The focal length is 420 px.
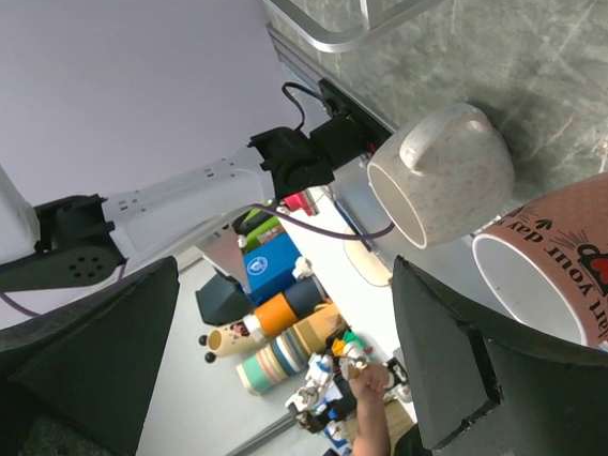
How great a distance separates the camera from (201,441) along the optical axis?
2734 millimetres

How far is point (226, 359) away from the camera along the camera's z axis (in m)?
2.901

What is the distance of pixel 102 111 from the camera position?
0.683m

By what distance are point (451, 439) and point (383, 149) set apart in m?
0.245

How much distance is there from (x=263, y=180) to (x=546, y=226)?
35.7 cm

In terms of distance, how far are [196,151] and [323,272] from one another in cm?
195.0

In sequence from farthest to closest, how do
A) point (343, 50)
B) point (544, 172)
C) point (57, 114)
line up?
point (57, 114), point (544, 172), point (343, 50)

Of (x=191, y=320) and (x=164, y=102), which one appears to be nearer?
(x=164, y=102)

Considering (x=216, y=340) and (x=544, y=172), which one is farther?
(x=216, y=340)

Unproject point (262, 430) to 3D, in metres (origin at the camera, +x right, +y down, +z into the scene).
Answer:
(-0.255, 1.251, 2.619)

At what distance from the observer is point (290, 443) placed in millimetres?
2559

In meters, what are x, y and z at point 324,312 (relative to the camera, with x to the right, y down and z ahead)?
(0.132, 0.532, 2.693)

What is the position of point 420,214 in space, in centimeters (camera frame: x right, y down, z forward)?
(7.9, -0.9, 28.5)

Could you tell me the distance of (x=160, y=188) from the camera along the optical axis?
483 mm

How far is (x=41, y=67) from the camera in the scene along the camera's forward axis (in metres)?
0.603

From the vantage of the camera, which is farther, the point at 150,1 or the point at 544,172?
the point at 150,1

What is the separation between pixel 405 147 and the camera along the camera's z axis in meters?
0.261

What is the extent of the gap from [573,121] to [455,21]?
100 millimetres

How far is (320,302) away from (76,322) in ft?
9.160

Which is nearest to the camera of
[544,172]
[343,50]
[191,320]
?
[343,50]

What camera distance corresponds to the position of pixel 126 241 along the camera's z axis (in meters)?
0.469

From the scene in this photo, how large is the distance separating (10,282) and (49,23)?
1.248 ft

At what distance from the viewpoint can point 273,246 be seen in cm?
282.0
